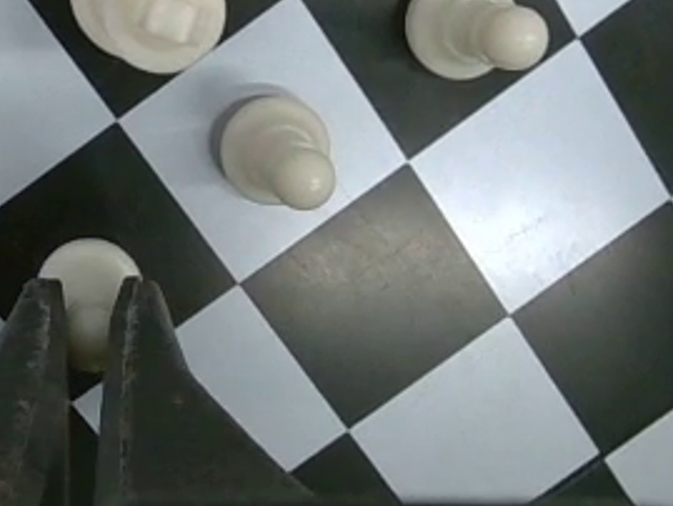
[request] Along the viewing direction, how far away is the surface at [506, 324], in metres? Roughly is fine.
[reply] 0.18 m
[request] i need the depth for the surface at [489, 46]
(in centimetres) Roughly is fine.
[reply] 14 cm
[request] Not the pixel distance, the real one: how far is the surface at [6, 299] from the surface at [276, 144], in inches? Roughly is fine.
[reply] 2 in
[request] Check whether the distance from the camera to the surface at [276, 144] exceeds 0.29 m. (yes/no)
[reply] no
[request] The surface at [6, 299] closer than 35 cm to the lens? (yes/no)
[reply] yes
